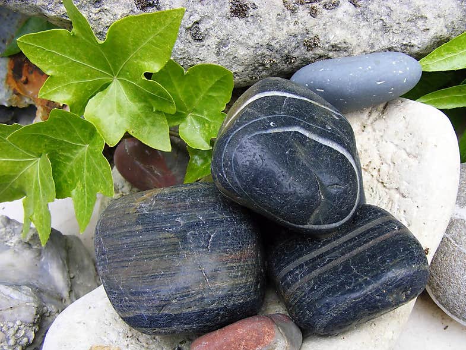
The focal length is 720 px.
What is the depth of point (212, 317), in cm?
30.6
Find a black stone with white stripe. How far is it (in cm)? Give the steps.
Location: (349, 271)
Edges: (279, 292), (424, 251)
Size in the image = sqrt((424 - 279)^2 + (292 - 251)^2) = 151 px
Physical size ≈ 6.4 cm
Distance = focal length * physical size / size in the image = 720 * 6.4 / 151 = 30.5 cm
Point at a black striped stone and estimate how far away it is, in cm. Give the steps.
Location: (180, 259)
Edges: (95, 238), (263, 280)
Size in the image = sqrt((263 - 95)^2 + (280 - 238)^2) = 173 px
Physical size ≈ 7.4 cm
Distance = focal length * physical size / size in the image = 720 * 7.4 / 173 = 30.8 cm
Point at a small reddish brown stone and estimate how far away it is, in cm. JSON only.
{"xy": [246, 346], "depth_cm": 29.5}
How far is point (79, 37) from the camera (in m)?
0.300
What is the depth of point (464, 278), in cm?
35.1
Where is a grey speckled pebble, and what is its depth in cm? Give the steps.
Location: (360, 79)
Edges: (291, 80), (419, 74)
Size in the image = sqrt((419 - 291)^2 + (80 - 74)^2) = 128 px
Physical size ≈ 5.9 cm
Distance = focal length * physical size / size in the image = 720 * 5.9 / 128 = 33.2 cm
